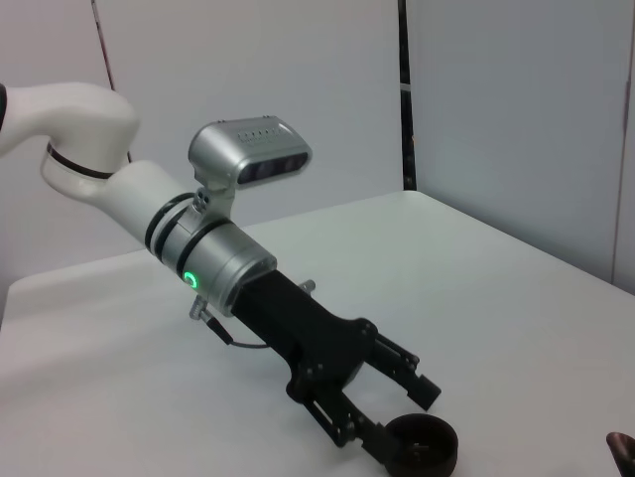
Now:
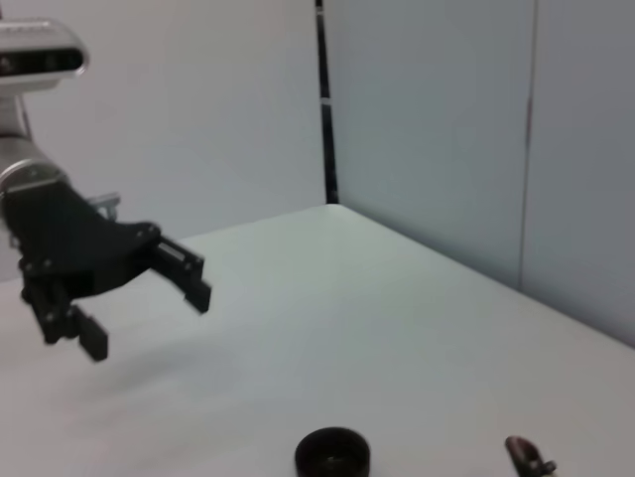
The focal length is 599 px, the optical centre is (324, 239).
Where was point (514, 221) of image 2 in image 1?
[607, 210]
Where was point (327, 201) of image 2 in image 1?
[405, 186]
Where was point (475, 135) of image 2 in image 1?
[567, 120]
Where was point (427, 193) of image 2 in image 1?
[511, 180]
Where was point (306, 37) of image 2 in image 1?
[387, 21]
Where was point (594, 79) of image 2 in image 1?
out of view
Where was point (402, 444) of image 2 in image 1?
[488, 436]
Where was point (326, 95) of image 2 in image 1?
[406, 82]
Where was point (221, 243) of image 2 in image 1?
[299, 230]
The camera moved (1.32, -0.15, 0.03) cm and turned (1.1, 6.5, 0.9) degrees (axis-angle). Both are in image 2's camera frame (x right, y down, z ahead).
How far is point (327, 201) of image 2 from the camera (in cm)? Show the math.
Match in image 1: (405, 186)
Lens distortion: small
Corrected for the turn = (405, 186) rotated by (-1.1, -6.5, -0.9) degrees = (336, 197)
Shift in x = 336 − 327 = 9 px, too small to triangulate
Depth ≈ 100.0 cm
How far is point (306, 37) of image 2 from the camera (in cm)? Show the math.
Match in image 1: (387, 21)
Lens distortion: small
Corrected for the turn = (387, 21) rotated by (-1.1, -6.5, -0.9) degrees = (315, 35)
Shift in x = 315 − 306 = 9 px, too small to triangulate
Depth ≈ 86.6 cm
